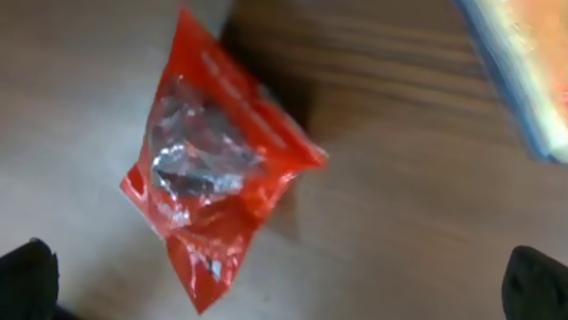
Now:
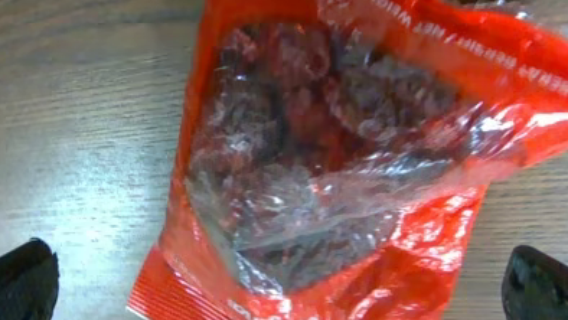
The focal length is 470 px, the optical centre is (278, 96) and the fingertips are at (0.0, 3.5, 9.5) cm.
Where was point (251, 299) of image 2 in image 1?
[159, 194]
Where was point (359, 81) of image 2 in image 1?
[208, 115]
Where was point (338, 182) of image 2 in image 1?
[198, 154]
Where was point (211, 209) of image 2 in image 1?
[152, 148]
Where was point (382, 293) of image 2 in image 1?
[223, 214]
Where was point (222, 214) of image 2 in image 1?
[155, 151]
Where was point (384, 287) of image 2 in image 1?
[225, 212]
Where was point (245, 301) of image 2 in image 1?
[157, 195]
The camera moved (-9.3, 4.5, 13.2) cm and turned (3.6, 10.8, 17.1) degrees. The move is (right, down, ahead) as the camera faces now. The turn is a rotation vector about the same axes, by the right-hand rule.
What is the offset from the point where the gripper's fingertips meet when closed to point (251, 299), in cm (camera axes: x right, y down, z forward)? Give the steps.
In image 1: (159, 194)
Lens distortion: small
Corrected for the turn = (159, 194) rotated by (-3.6, -10.8, -17.1) degrees = (100, 279)
Shift in x = 100 - 251 = -151 px
Pixels from centre = 100 - 278 = -178 px
Depth = (focal length × move right - pixels from centre × move ahead) / shift = (470 × (-9.3) - (-178) × 13.2) / (-151) = (-4371 - (-2349.6)) / (-151) = -2021.4 / (-151) = 13.4 cm
Right of the camera = (x - centre x) × depth / focal length = (251 - 278) × 13.4 / 470 = -0.8 cm
Down from the camera = (y - centre y) × depth / focal length = (299 - 96) × 13.4 / 470 = 5.8 cm
From the fingertips = (right, down, depth) - fingertips = (-0.8, 5.8, 13.4) - (0.0, 3.5, 9.5) = (-0.8, 2.3, 3.9) cm
Between the fingers? no
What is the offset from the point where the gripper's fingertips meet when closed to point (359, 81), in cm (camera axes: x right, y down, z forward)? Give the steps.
In image 1: (208, 115)
Lens distortion: small
Corrected for the turn = (208, 115) rotated by (-3.6, -10.8, -17.1) degrees = (128, 180)
Shift in x = 128 - 359 = -231 px
Pixels from centre = 128 - 278 = -150 px
Depth = (focal length × move right - pixels from centre × move ahead) / shift = (470 × (-9.3) - (-150) × 13.2) / (-231) = (-4371 - (-1980)) / (-231) = -2391 / (-231) = 10.4 cm
Right of the camera = (x - centre x) × depth / focal length = (359 - 278) × 10.4 / 470 = 1.8 cm
Down from the camera = (y - centre y) × depth / focal length = (81 - 96) × 10.4 / 470 = -0.3 cm
From the fingertips = (right, down, depth) - fingertips = (1.8, -0.3, 10.4) - (0.0, 3.5, 9.5) = (1.8, -3.8, 0.9) cm
Between the fingers? no
